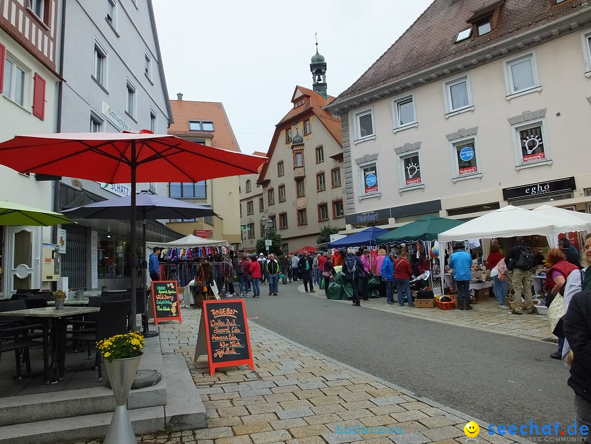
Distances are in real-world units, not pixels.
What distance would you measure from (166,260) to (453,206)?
12796 mm

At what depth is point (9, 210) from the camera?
266 inches

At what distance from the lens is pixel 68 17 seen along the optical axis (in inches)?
519

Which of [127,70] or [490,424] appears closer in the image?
[490,424]

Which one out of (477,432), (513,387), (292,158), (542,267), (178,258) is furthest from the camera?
(292,158)

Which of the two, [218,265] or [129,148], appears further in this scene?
[218,265]

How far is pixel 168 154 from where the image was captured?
504cm

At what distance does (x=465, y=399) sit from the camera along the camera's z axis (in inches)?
182

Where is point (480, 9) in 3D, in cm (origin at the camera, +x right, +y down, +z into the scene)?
(861, -992, 1991)

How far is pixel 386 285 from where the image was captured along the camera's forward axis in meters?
14.6

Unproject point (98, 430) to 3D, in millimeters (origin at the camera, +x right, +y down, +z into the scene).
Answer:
(-1749, 1841, 3783)

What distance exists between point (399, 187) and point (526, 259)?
12.0m

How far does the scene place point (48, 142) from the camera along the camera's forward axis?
4.11m

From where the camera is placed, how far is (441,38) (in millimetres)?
21672

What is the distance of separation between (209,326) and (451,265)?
743 centimetres

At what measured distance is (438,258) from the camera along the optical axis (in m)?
14.8

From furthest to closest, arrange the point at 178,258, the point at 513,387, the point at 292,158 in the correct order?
the point at 292,158 > the point at 178,258 > the point at 513,387

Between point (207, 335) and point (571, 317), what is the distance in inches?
180

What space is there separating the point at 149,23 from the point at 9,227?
50.0ft

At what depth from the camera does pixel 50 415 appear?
3.93m

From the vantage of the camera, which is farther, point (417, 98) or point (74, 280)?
point (417, 98)

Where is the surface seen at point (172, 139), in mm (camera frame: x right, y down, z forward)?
(-1175, -788, 4082)

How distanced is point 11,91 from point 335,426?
1123 cm
